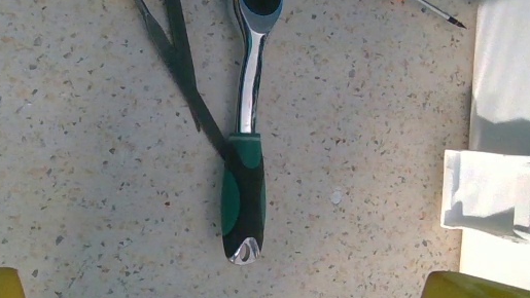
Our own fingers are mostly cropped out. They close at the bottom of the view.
**Question:** How far forward is the green-handled ratchet at (244,197), measured from the fingertips along where the gripper points?
**Answer:** 9.5 cm

**Question:** Based on this wrist cam shot, is the green-handled ratchet at (244,197) left of where the TCP is now? Write 1 for yes and 0 for no.
**Answer:** 0

